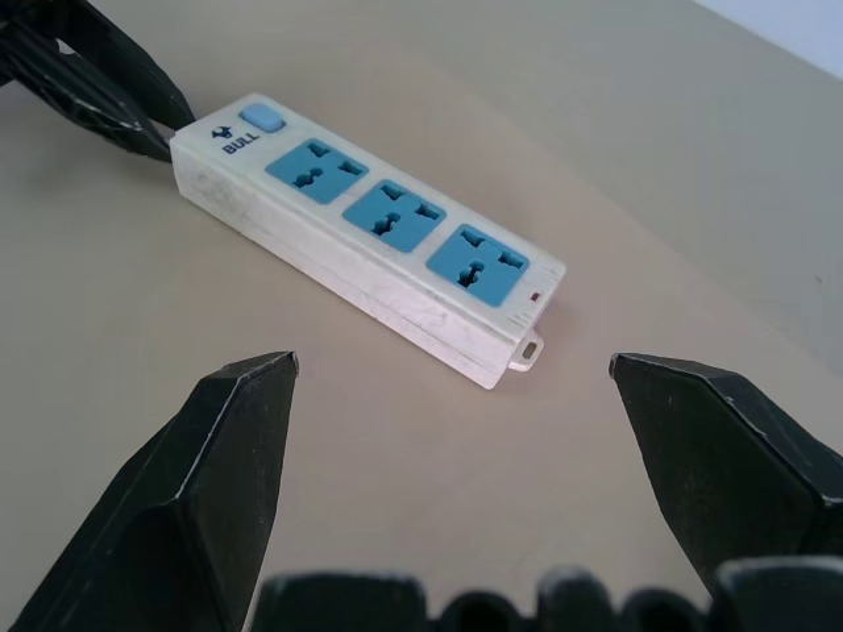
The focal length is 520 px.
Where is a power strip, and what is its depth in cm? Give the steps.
Pixel: (370, 217)
Edge pixels: (196, 123), (535, 332)
Size in pixels = √((535 - 196)² + (332 - 123)²) = 398 px
Physical size ≈ 18.2 cm
Distance from the camera = focal length · physical size / size in pixels = 520 · 18.2 / 398 = 23.8 cm
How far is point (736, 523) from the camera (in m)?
0.07
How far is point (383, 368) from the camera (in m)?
0.23
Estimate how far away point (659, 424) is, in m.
0.09
